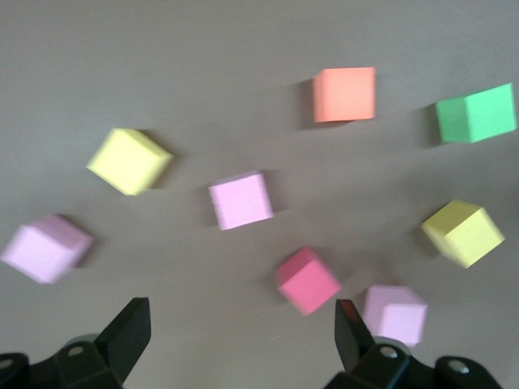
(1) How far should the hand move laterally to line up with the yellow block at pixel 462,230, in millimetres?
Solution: Probably 285 mm to the right.
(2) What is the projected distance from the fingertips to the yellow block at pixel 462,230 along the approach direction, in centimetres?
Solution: About 26.5 cm.
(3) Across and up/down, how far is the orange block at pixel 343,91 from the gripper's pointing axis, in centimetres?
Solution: You'd move 11.0 cm to the right and 17.4 cm up.
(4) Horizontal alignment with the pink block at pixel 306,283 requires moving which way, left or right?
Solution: My answer: right.
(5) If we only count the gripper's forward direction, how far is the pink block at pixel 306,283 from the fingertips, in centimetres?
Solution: I'd say 26.5 cm.
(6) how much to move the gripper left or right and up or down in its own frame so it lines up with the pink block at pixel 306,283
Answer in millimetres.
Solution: Aligning the claw with the pink block at pixel 306,283 in the gripper frame takes 72 mm to the right and 80 mm down.
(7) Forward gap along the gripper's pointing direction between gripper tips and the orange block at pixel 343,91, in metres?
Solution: That'd be 0.239 m.
